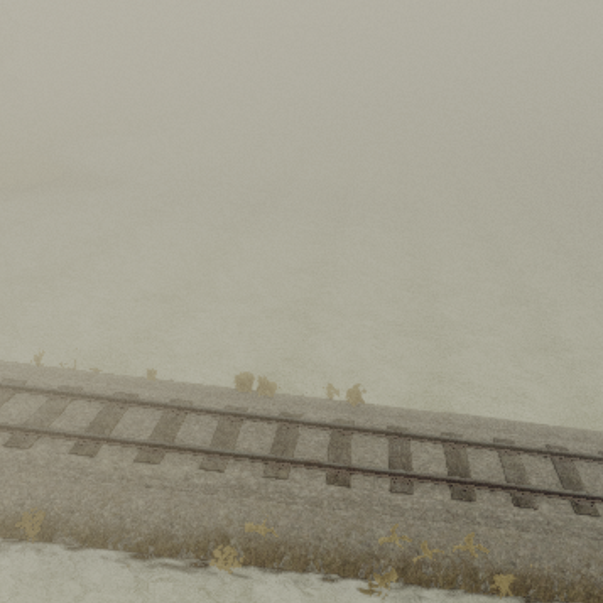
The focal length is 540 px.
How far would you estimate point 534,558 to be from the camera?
10.1 m

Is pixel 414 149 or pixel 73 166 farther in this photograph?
pixel 414 149

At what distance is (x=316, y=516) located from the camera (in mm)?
10839

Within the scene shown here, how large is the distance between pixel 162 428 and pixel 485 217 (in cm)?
3434

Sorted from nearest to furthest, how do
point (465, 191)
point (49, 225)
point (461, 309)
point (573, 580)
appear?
point (573, 580), point (461, 309), point (49, 225), point (465, 191)

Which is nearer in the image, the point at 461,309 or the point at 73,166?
the point at 461,309

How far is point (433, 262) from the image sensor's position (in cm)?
3035

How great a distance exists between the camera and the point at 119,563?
10.4 metres

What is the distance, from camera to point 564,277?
30.2 m

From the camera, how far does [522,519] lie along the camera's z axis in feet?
35.7

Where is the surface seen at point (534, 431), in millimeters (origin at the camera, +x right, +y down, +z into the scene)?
(6526, 3630, 14169)

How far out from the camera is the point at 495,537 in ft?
34.4

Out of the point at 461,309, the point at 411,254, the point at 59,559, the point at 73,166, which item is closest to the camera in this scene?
the point at 59,559

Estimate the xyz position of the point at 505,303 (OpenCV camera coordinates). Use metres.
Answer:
(10.17, 0.14, 26.10)

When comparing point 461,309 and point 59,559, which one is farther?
point 461,309

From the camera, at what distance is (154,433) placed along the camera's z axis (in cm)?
1277

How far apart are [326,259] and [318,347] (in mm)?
9695

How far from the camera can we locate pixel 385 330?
2213 centimetres

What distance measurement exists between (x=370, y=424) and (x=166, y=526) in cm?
561

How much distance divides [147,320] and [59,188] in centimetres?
1803
